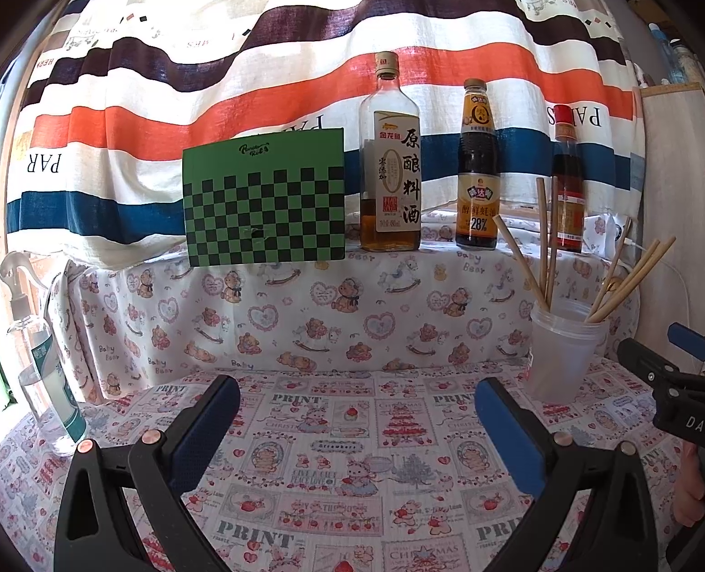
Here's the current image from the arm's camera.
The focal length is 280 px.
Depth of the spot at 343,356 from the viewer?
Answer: About 326 mm from the camera.
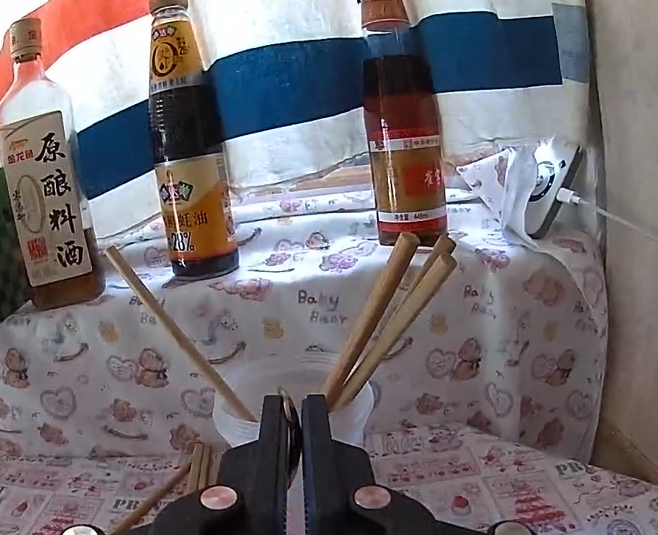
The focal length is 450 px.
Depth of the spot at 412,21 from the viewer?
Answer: About 345 mm from the camera.
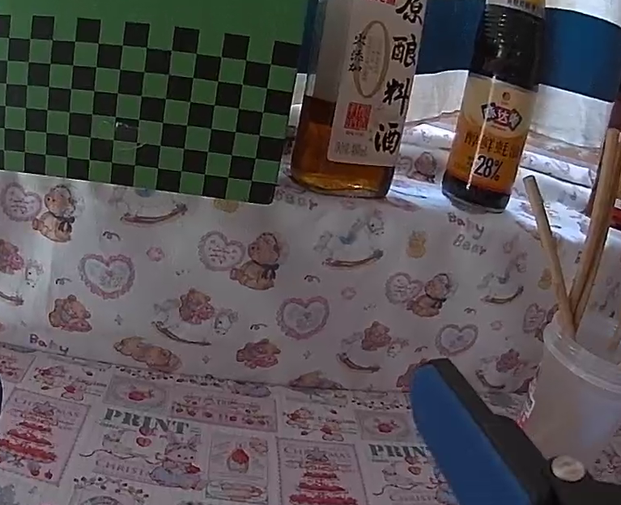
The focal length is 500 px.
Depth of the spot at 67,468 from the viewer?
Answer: About 236 mm from the camera.
